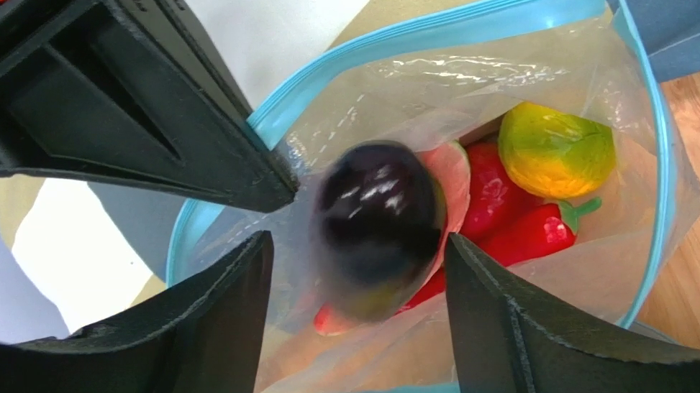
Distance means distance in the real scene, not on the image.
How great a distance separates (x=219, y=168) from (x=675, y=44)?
25.9cm

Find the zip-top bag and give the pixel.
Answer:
(642, 196)

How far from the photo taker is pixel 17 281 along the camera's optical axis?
1.701 ft

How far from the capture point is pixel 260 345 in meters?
0.128

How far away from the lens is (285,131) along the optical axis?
156 mm

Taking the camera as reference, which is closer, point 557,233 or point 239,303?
point 239,303

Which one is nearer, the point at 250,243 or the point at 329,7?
the point at 250,243

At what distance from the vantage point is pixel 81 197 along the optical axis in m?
0.388

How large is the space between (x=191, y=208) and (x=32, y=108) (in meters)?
0.056

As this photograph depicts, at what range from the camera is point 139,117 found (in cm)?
14.0

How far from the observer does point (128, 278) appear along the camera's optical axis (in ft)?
1.264

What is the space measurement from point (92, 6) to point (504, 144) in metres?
0.201

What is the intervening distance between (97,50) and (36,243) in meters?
0.394

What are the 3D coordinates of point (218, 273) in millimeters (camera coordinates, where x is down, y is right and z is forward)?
(18, -30, 108)

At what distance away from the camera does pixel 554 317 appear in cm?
8.3

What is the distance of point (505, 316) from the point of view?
8.6cm

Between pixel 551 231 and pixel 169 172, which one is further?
pixel 551 231

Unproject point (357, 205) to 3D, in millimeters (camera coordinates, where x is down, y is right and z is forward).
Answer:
(3, 3, 163)

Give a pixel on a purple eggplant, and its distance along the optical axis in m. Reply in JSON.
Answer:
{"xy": [376, 212], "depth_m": 0.162}
